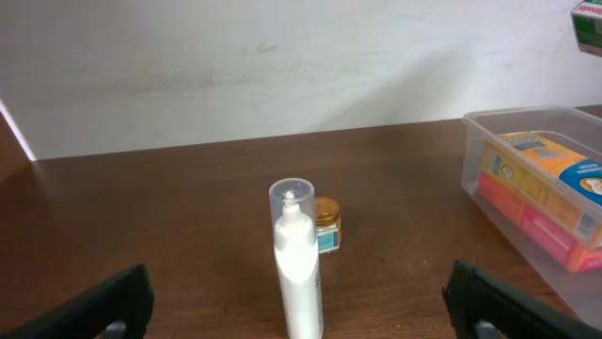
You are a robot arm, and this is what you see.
To come in line with the gripper, the container at pixel x=555, y=245 has to travel across the image to the left.
The bottle at pixel x=292, y=191 reaches the small jar at pixel x=326, y=206 after moving, by the camera's directions, 0.03 m to the right, 0.02 m down and 0.13 m forward.
Toward the container at pixel x=555, y=245, the bottle must move in the image in this vertical direction: down.
